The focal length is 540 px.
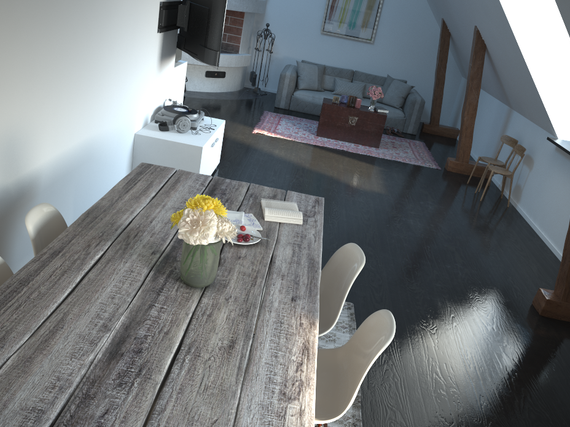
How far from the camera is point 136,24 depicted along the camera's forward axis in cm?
422

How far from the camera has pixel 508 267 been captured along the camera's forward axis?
4.80 m

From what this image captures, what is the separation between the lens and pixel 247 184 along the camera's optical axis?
10.7ft

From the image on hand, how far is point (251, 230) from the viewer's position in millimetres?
2642

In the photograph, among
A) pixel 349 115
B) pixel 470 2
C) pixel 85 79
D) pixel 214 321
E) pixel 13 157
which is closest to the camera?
pixel 214 321

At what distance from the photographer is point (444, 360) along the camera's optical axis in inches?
131

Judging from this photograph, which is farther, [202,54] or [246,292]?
[202,54]

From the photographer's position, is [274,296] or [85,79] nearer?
[274,296]

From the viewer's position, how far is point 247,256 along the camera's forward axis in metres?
2.43

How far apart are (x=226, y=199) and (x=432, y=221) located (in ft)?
10.2

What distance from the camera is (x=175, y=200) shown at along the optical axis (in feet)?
9.39

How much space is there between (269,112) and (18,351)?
7.35 meters

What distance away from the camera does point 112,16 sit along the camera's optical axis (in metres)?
3.71

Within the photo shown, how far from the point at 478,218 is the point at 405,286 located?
2.11 m

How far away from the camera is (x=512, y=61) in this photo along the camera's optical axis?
233 inches

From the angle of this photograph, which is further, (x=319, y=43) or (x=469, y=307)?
(x=319, y=43)

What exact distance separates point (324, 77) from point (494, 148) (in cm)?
327

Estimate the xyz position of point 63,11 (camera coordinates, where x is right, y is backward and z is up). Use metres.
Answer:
(-1.23, -3.02, 1.12)

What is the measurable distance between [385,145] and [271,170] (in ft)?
8.57

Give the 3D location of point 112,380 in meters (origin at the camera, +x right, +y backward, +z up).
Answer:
(-0.50, -1.59, -0.49)

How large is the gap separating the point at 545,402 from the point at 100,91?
3438mm

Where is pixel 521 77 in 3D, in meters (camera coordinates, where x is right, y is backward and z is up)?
(2.56, -5.91, 1.48)

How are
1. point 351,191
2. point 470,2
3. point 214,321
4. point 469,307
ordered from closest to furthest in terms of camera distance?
point 214,321, point 469,307, point 351,191, point 470,2
